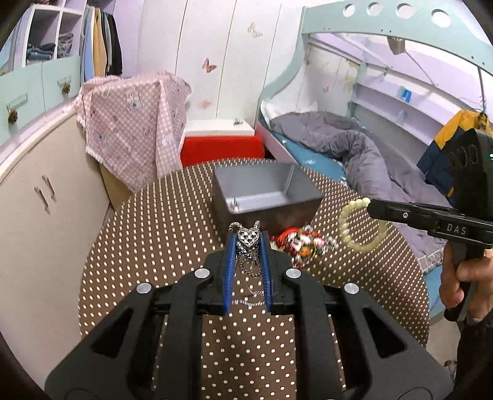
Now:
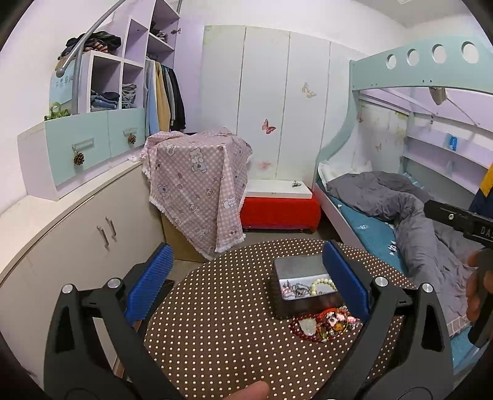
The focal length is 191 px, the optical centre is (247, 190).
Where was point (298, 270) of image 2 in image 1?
[245, 186]
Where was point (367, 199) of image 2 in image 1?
[313, 135]
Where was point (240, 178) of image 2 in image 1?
[178, 117]
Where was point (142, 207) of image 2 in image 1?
[80, 161]
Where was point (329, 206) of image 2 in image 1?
[273, 142]
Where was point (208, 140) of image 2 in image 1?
[144, 79]
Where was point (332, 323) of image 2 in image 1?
[296, 247]
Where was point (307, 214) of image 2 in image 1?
[250, 151]
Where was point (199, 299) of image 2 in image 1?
[131, 233]
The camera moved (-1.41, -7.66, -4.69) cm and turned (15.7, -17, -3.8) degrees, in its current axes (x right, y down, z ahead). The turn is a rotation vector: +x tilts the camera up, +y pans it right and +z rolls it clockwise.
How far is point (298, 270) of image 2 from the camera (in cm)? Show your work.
Same point in image 1: (245, 186)
Lens distortion: too large to triangulate
Depth by eye ≈ 33.8 cm
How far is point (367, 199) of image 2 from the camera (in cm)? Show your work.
Same point in image 1: (313, 135)
Lens distortion: too large to triangulate
Depth by eye ≈ 116.4 cm
